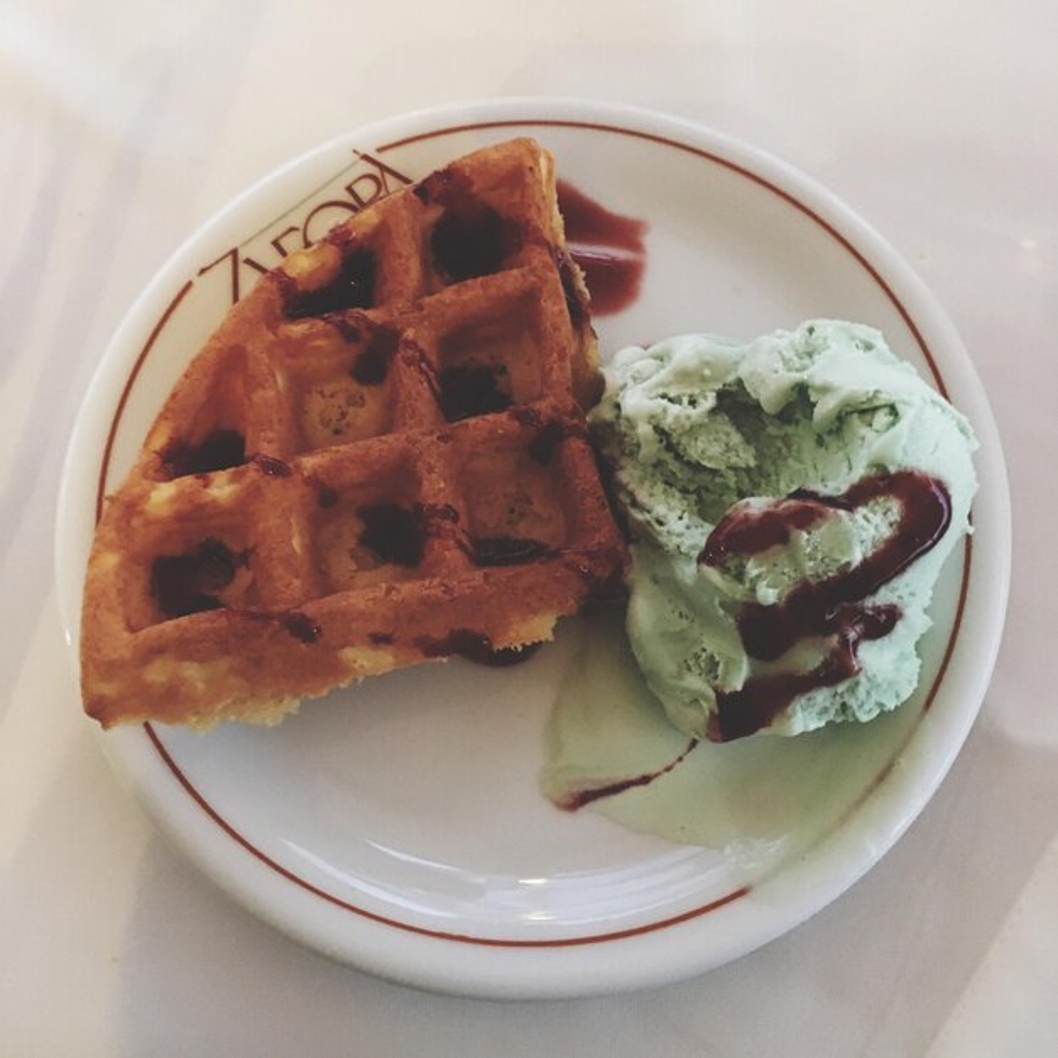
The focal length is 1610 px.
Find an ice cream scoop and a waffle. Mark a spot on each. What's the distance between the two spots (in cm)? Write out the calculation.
Ice cream scoop: pixel (781, 523), depth: about 28.2 cm
Waffle: pixel (365, 463), depth: about 30.1 cm
Offset across the image: about 7.5 cm
Depth offset = 30.1 - 28.2 = 1.9 cm
Distance = sqrt(offset across the image^2 + depth offset^2) = sqrt(7.5^2 + 1.9^2) = 7.7 cm
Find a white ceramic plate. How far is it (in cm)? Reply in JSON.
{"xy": [463, 742], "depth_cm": 31.2}
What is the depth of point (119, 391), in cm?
33.1
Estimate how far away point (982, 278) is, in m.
0.37
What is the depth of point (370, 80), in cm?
39.5
